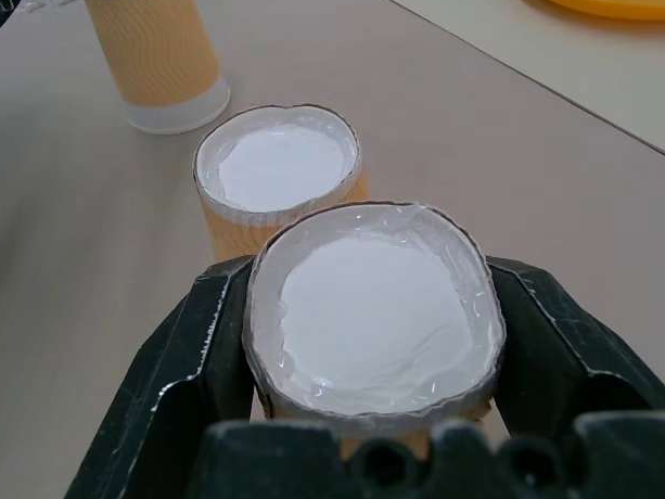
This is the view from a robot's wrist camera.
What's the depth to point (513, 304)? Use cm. 7.5 centimeters
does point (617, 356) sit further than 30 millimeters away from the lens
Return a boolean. true
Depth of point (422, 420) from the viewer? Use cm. 6.5 centimeters
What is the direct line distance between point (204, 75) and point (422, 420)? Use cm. 26.8 centimeters
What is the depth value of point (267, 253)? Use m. 0.089 meters
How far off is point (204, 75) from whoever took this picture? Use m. 0.274 meters
